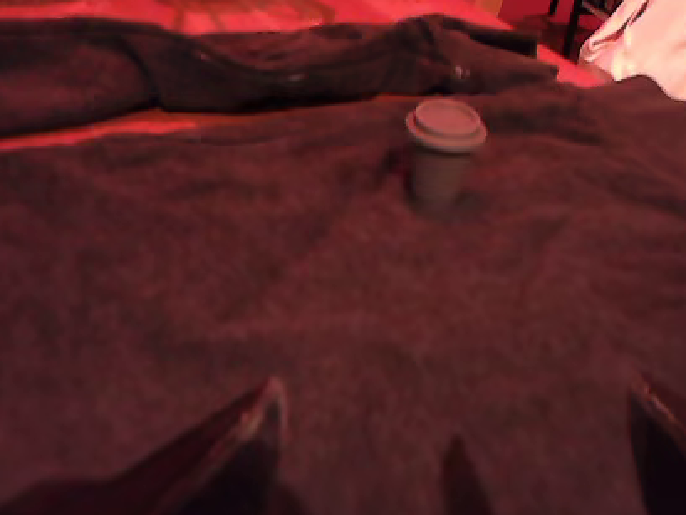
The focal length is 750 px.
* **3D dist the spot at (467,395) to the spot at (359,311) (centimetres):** 5.2
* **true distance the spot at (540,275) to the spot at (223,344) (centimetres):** 12.7
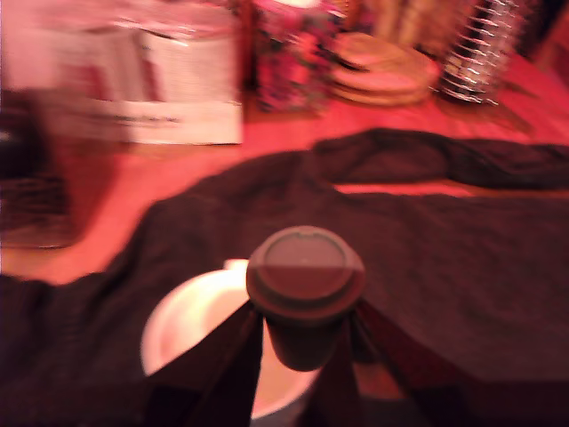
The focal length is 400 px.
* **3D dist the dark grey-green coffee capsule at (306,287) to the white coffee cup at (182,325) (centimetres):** 13.1
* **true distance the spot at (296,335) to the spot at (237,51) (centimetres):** 38.4
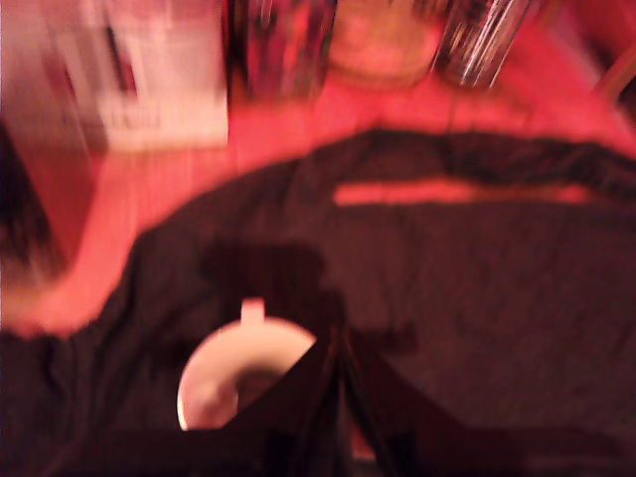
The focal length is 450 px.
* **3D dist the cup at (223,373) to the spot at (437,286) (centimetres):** 20.8
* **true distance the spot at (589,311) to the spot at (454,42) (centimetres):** 37.6
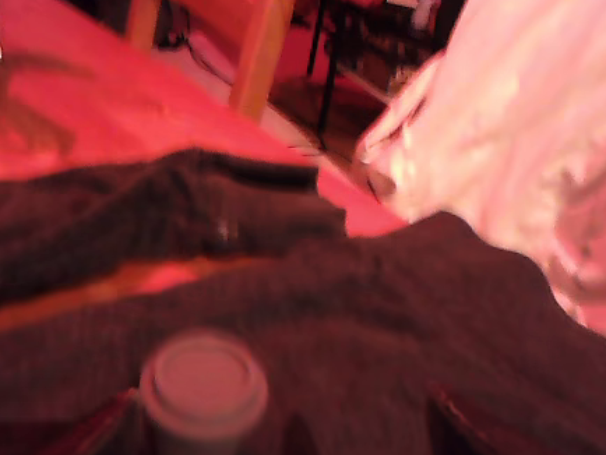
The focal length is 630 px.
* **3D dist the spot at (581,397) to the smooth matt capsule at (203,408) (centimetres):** 15.2
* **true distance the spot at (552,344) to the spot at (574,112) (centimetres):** 23.8
